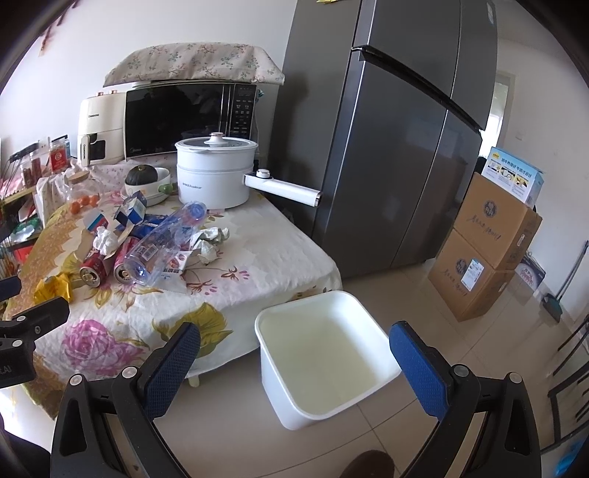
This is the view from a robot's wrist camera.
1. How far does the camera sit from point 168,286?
It's 12.5 in away.
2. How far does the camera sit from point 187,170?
It's 19.4 in away.
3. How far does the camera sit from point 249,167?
It's 22.4 in away.
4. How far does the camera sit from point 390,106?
It's 18.9 in away.
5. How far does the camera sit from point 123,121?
It's 18.2 in away.
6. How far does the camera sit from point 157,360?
It's 2.8 in away.
